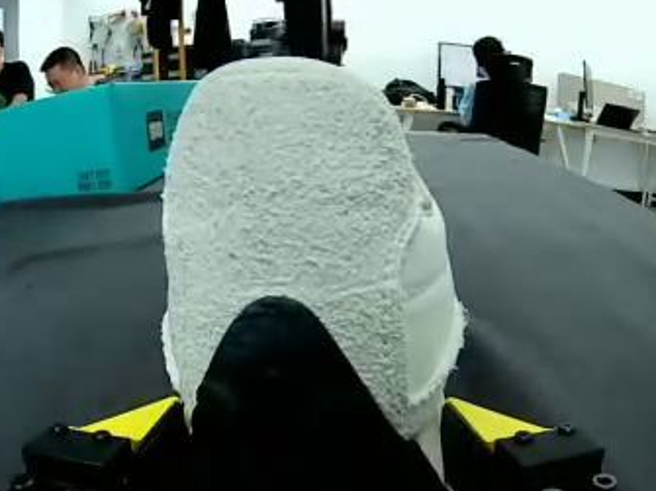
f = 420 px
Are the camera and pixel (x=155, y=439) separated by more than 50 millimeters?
Yes.

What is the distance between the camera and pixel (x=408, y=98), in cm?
It's 265.1 centimeters away.

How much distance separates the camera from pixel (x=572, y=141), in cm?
Depth: 284.1 centimeters.

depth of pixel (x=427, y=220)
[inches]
The depth is 3.7 inches.

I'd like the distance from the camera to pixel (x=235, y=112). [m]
Somewhere near 0.090 meters.

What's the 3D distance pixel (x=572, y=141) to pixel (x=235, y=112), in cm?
About 349.2 centimeters.

